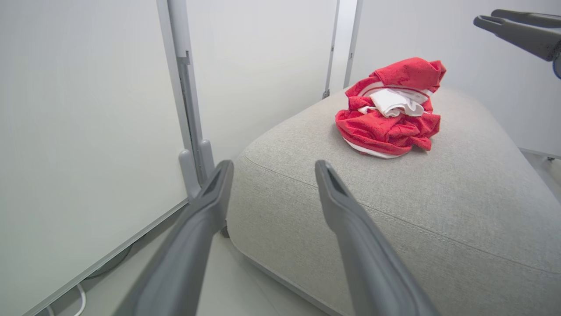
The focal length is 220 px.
How far away from the viewer does point (x=112, y=229) sit? [centimetres] Round it. Answer in JSON.
Answer: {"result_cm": 50}
depth from camera for point (x=150, y=200)
[centimetres] Round it. Answer in JSON.
Answer: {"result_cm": 58}
Point (x=478, y=127) — depth? [centimetres] Round it. Answer in JSON.
Answer: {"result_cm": 50}
Quick one: depth of point (x=214, y=36)? [centimetres] Round it. Answer in JSON.
Answer: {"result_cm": 62}
Does the gap between the lens and point (x=378, y=146) exceed 70 cm? Answer in JSON.
Answer: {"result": false}
